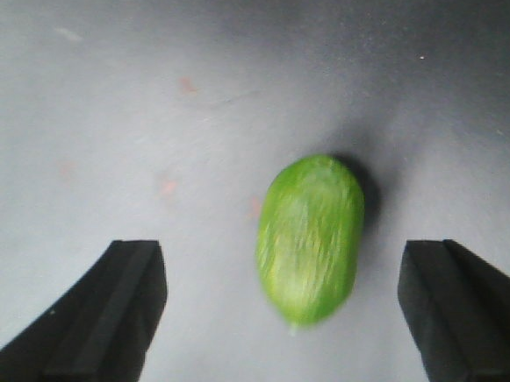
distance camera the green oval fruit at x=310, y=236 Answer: 7.8 inches
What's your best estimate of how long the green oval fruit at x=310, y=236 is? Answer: 3.3 inches
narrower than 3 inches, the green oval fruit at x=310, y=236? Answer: yes
